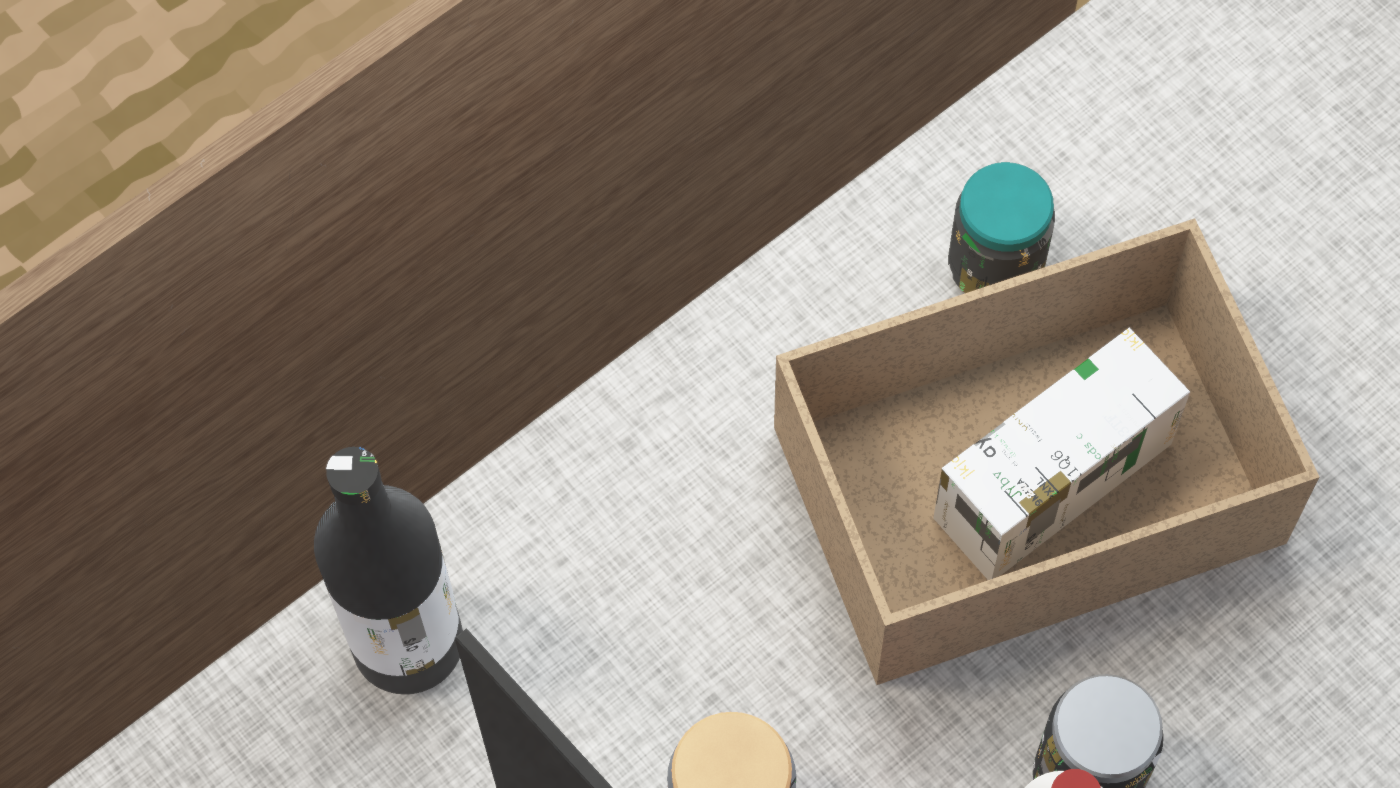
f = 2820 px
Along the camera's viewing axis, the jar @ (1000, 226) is 1.92 m out.
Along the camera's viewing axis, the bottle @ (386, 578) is 1.71 m out.
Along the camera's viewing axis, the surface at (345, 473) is 1.63 m out.
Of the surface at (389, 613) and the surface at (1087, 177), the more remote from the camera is the surface at (1087, 177).
